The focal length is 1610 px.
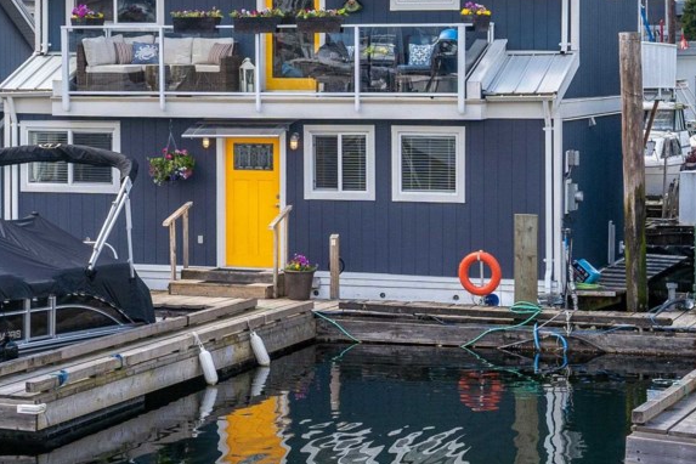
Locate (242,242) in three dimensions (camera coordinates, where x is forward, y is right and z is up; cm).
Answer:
(2571, -168, -17)

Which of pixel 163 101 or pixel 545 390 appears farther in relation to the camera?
pixel 163 101

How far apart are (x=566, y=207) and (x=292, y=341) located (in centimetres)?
470

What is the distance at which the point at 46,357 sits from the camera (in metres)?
19.2

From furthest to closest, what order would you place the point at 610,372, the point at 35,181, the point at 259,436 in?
the point at 35,181 → the point at 610,372 → the point at 259,436

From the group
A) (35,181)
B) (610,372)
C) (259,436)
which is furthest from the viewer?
(35,181)

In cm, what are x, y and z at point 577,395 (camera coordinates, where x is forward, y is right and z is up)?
(2072, 288, -205)

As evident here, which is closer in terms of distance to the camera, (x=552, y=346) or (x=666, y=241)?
(x=552, y=346)

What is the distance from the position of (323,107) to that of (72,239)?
489cm

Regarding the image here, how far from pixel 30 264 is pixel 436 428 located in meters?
5.28

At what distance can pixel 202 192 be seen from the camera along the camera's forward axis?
25.8m

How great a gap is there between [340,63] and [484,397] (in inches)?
245

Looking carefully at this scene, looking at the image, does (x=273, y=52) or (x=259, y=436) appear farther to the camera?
(x=273, y=52)

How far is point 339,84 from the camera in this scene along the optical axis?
2437cm

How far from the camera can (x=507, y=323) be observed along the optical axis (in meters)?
23.2

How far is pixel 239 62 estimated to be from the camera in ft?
81.8

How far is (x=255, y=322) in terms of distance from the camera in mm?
22587

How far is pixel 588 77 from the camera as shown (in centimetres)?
2628

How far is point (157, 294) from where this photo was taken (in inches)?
995

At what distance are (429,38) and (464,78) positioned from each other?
82cm

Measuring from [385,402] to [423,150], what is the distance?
5641 millimetres

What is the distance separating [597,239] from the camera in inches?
1054

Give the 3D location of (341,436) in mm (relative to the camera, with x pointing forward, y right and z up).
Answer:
(18211, -74, -2281)
